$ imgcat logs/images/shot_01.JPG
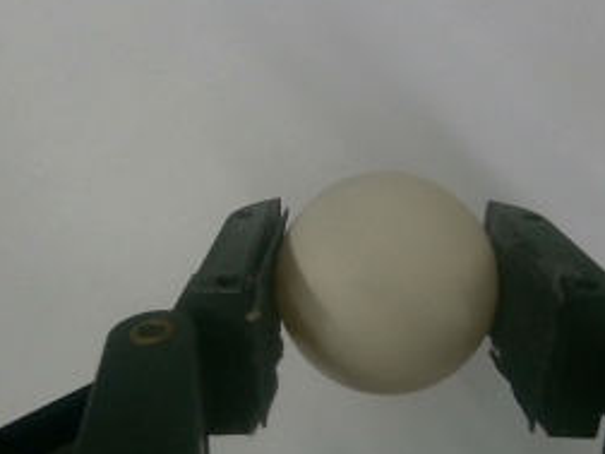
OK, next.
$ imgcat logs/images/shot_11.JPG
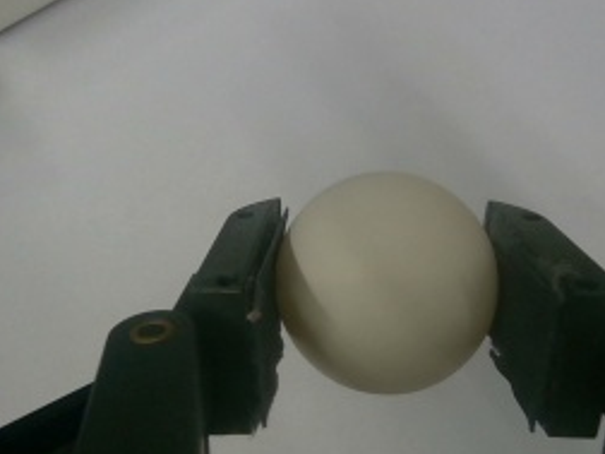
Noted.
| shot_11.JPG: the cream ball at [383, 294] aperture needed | 0.037 m |
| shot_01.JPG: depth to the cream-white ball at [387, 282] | 0.084 m |
